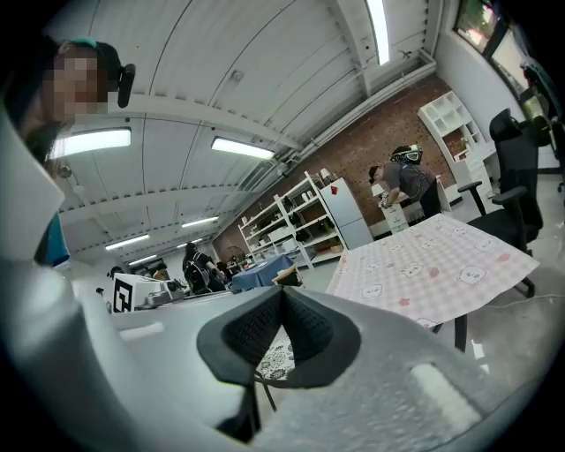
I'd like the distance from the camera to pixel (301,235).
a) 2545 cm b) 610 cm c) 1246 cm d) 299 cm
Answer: d) 299 cm
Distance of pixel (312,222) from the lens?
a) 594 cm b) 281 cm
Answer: b) 281 cm
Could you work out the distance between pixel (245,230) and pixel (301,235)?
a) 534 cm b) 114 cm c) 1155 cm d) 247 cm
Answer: d) 247 cm
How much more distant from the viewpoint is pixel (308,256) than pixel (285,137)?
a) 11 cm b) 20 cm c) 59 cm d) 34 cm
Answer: c) 59 cm
